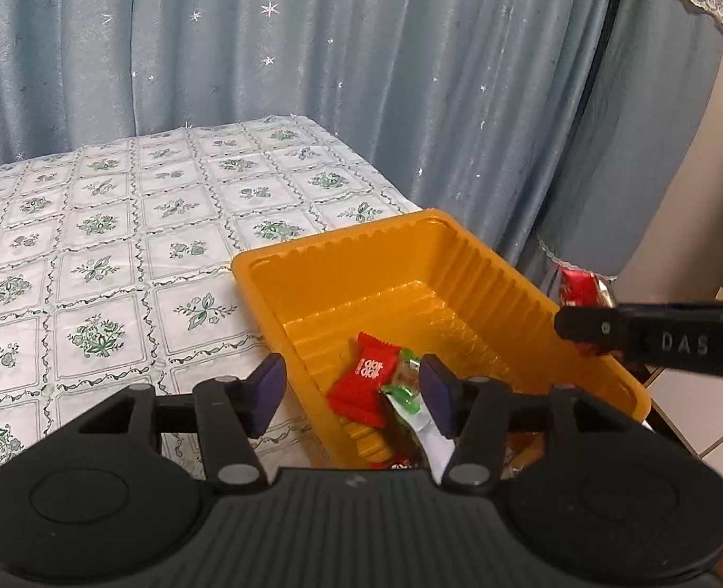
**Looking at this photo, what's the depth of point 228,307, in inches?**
13 in.

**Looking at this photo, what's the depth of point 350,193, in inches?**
19 in.

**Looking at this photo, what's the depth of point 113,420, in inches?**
3 in.

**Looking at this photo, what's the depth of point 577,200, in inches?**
42 in.

